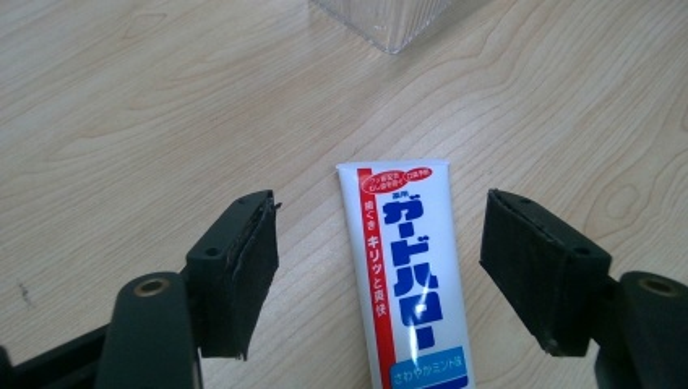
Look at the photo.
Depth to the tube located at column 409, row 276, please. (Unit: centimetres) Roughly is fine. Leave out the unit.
15
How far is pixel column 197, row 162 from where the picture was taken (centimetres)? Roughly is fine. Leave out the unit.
20
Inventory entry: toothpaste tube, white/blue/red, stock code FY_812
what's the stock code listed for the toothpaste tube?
The stock code listed for the toothpaste tube is FY_812.
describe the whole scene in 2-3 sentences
A white tube with blue and red Japanese print lies on a light wood-grain surface, between the two black fingers of a gripper. Part of a clear plastic container shows at the top edge. The rest of the surface is mostly empty.
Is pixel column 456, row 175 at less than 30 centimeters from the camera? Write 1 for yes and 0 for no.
1
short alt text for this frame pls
Toothpaste tube between black gripper fingers
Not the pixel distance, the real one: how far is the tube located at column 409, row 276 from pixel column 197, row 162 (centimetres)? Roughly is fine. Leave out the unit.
13
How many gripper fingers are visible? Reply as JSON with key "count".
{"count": 2}
